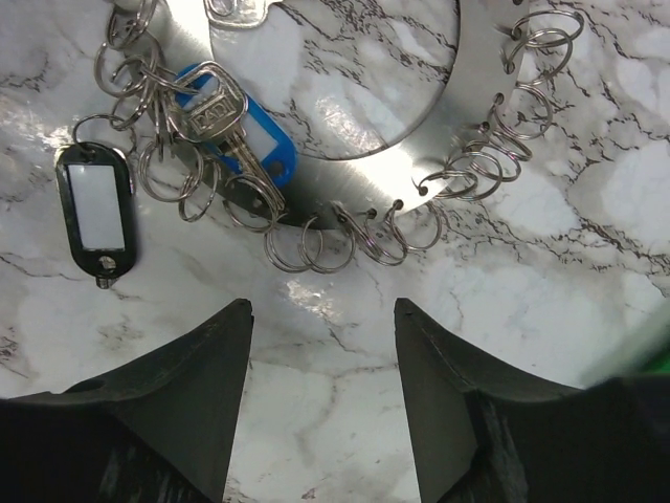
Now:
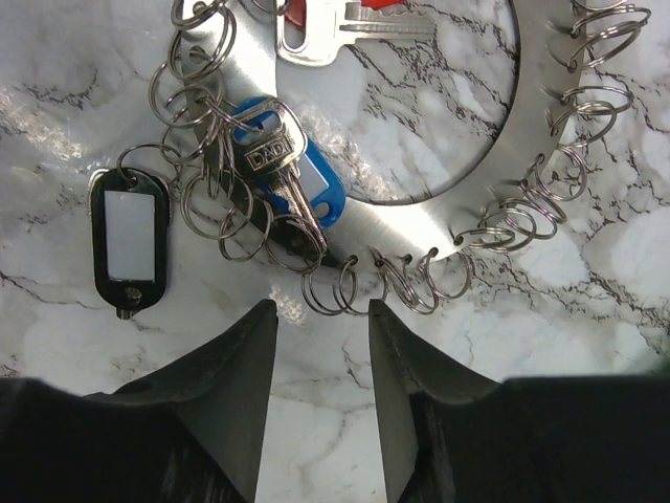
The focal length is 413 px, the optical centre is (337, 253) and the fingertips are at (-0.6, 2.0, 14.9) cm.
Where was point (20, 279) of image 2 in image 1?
[7, 255]
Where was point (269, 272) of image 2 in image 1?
[235, 236]
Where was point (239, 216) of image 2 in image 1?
[195, 180]
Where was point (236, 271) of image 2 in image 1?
[203, 237]
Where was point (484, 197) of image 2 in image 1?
[445, 144]
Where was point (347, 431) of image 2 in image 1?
[339, 397]
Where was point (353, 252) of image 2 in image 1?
[313, 210]
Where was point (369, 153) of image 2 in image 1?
[316, 109]
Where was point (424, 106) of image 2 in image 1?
[366, 56]
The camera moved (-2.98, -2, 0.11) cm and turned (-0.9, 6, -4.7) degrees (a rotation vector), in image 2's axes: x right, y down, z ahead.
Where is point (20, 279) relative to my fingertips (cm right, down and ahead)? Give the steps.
Same point in image 1: (7, 255)
Lens distortion: small
With the camera's turn undone = (7, 255) rotated by (0.9, -6, 4.7) degrees = (-69, 217)
Disparity in x = -69 - 20 = -89 px
Pixels from centre = -69 - 337 = -406 px
Depth = (focal length · move right - pixels from centre · move ahead) / disparity = (413 · (-2.98) - (-406) · 0.11) / (-89) = (-1230.74 - (-44.66)) / (-89) = -1186.08 / (-89) = 13.3 cm
Right of the camera ≈ -10.4 cm
Down from the camera ≈ 0.8 cm
From the fingertips = (right, down, depth) - fingertips = (-10.4, 0.8, 13.3) - (-0.6, 2.0, 14.9) = (-9.8, -1.2, -1.6) cm
Between the fingers? no
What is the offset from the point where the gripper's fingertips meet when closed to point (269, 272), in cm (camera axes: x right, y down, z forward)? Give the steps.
Same point in image 1: (235, 236)
Lens distortion: small
With the camera's turn undone = (235, 236) rotated by (0.9, -6, 4.7) degrees = (190, 218)
Disparity in x = 190 - 269 = -79 px
Pixels from centre = 190 - 337 = -147 px
Depth = (focal length · move right - pixels from centre · move ahead) / disparity = (413 · (-2.98) - (-147) · 0.11) / (-79) = (-1230.74 - (-16.17)) / (-79) = -1214.57 / (-79) = 15.4 cm
Right of the camera = (x - centre x) · depth / focal length = (269 - 337) · 15.4 / 413 = -2.5 cm
Down from the camera = (y - centre y) · depth / focal length = (272 - 253) · 15.4 / 413 = 0.7 cm
From the fingertips = (right, down, depth) - fingertips = (-2.5, 0.7, 15.4) - (-0.6, 2.0, 14.9) = (-1.9, -1.3, 0.5) cm
Between the fingers? maybe
